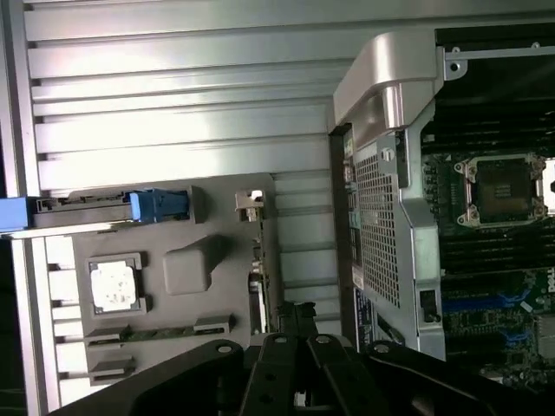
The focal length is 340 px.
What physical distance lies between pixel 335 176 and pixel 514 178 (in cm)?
19.1

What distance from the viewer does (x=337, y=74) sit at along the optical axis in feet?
1.211

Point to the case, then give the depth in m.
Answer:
[381, 217], 0.258 m

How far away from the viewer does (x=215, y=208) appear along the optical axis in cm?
36.7

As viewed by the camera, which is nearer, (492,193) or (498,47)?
(498,47)

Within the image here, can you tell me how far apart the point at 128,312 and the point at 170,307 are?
4.2 cm

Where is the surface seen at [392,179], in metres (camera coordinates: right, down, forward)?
(0.078, -0.022, 0.229)

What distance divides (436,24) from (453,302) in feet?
0.985

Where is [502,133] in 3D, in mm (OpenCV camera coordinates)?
(238, -83, 356)

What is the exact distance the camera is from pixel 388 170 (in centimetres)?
22.2

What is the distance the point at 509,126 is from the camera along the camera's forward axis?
35.6 cm

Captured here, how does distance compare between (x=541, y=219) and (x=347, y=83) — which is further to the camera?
(x=541, y=219)

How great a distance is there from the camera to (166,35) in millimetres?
364

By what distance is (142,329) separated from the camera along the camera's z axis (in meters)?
0.367

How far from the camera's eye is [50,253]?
0.368 m

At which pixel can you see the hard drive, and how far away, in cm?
[88, 204], 21.3 cm

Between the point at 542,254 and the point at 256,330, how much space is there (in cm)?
31.5

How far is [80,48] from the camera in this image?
36.2 cm

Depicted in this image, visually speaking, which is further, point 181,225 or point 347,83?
point 181,225

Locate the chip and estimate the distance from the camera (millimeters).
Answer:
(115, 287), 350 millimeters

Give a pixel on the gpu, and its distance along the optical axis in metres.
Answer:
[257,290], 0.294 metres
